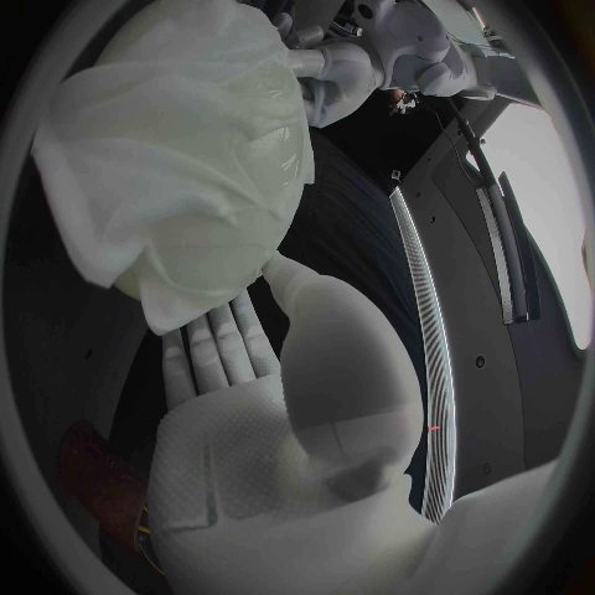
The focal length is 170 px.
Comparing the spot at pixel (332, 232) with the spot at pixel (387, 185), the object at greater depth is the spot at pixel (387, 185).
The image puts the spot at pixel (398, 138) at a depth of 1.8 m.
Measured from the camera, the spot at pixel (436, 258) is 1.3 m away.
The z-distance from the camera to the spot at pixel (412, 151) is 1.8 m.
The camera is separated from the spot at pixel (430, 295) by 1.3 m.
